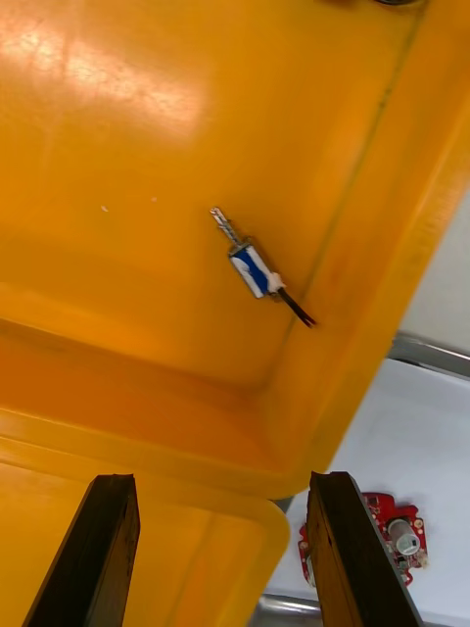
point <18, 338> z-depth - 0.211 metres
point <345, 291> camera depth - 0.179 metres
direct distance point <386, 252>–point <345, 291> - 0.030 metres
